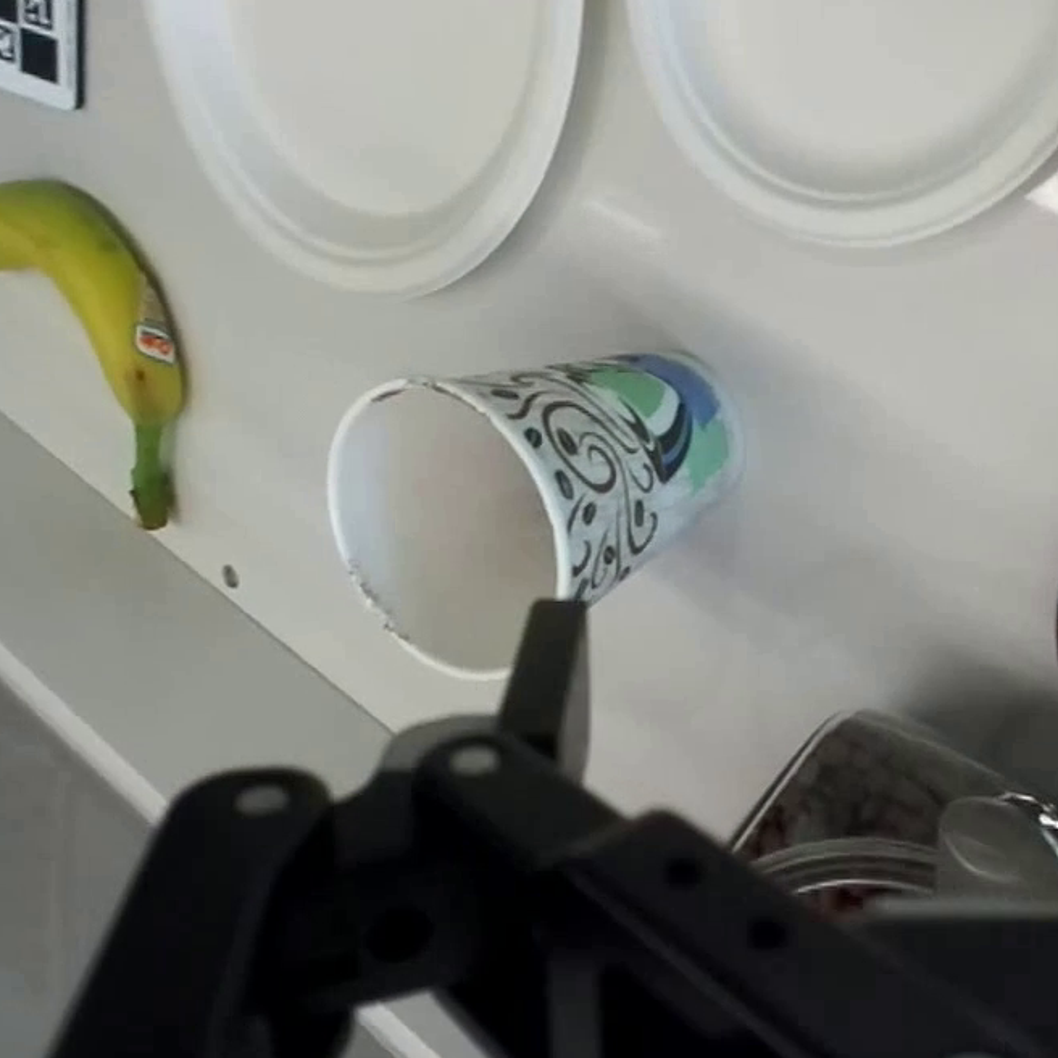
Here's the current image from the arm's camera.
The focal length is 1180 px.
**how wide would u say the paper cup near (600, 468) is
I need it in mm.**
around 72 mm

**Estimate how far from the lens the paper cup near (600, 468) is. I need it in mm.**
around 321 mm

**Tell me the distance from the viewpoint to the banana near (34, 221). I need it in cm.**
around 54 cm

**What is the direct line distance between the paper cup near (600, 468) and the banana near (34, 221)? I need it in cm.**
around 37 cm

